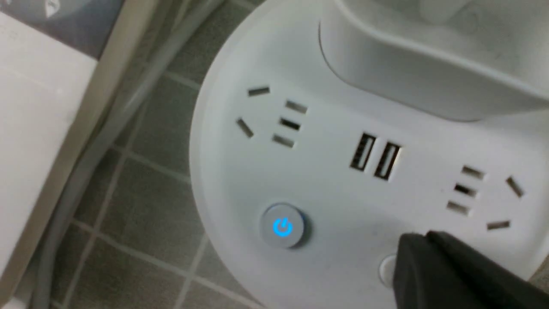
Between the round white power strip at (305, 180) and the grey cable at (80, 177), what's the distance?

Approximately 9.4 cm.

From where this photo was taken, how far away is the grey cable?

Its depth is about 16.3 cm.

